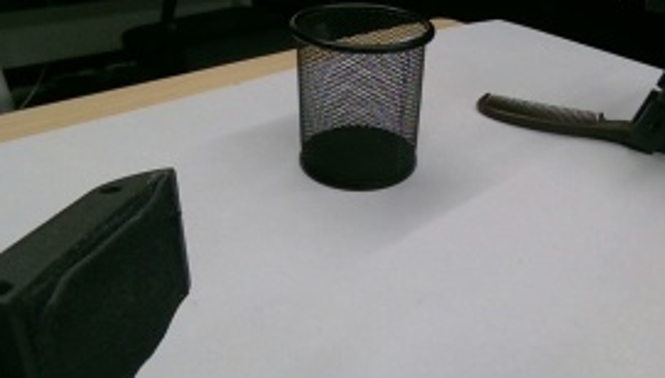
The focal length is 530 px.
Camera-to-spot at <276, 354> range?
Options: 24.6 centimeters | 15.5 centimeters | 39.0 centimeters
24.6 centimeters

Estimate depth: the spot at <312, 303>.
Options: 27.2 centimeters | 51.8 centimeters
27.2 centimeters

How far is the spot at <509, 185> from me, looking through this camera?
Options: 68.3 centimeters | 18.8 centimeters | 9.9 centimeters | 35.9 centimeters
35.9 centimeters

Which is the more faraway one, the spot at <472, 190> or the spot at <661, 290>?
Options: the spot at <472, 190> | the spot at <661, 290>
the spot at <472, 190>

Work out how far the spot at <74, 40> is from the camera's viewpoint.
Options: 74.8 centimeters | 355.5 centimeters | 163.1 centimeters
163.1 centimeters

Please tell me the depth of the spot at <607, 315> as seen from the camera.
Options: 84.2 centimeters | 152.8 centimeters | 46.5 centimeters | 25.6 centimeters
25.6 centimeters

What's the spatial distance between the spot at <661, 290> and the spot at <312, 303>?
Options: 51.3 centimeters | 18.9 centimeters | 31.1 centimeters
18.9 centimeters

